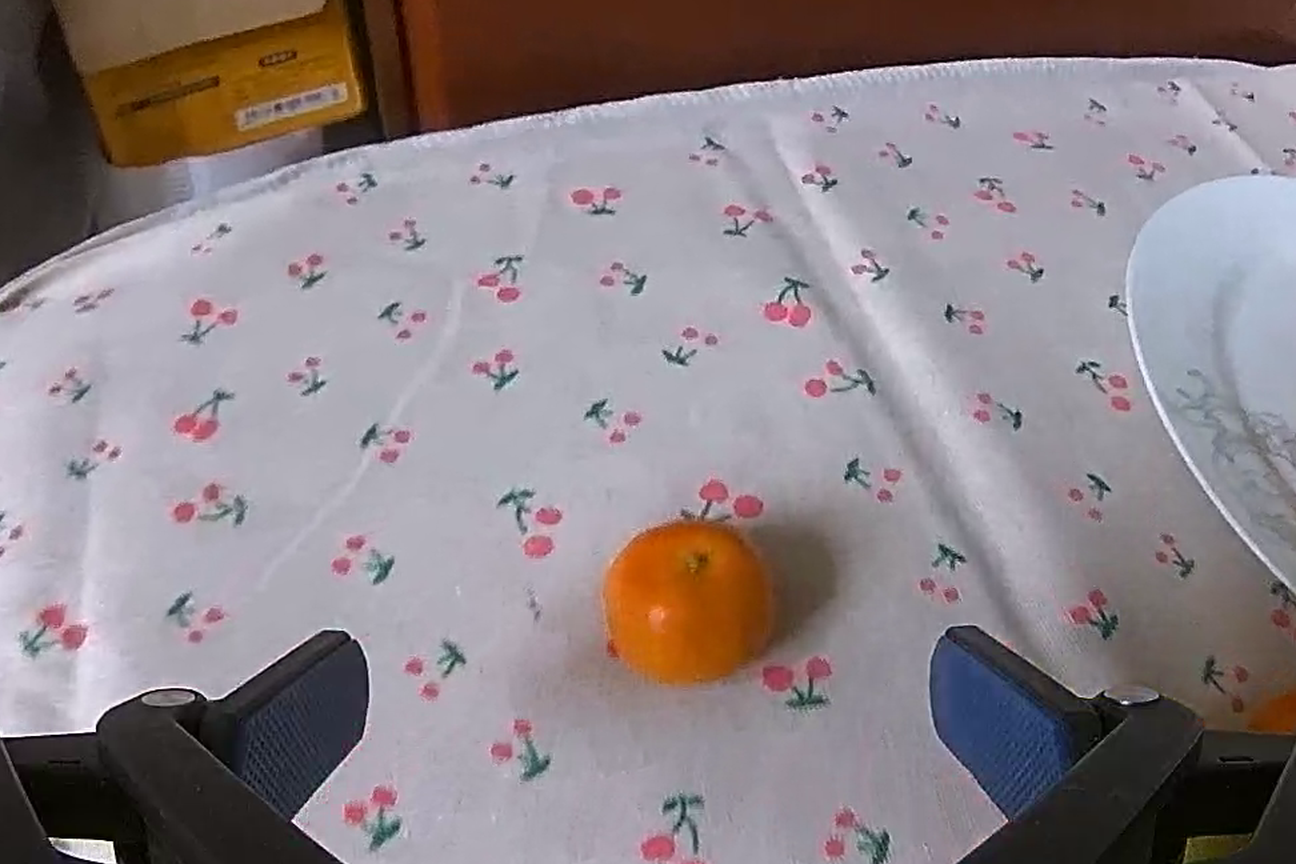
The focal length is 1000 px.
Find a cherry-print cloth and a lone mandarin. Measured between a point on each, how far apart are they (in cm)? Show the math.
Cherry-print cloth: at (438, 335), depth ≈ 25.3 cm
Lone mandarin: at (690, 599), depth ≈ 18.0 cm
Difference in the image plane ≈ 8.2 cm
Depth difference = 25.3 - 18.0 = 7.3 cm
Distance = sqrt(difference in the image plane^2 + depth difference^2) = sqrt(8.2^2 + 7.3^2) = 11.0 cm
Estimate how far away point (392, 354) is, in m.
0.249
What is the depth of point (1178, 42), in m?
0.364
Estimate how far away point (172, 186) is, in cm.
43.5
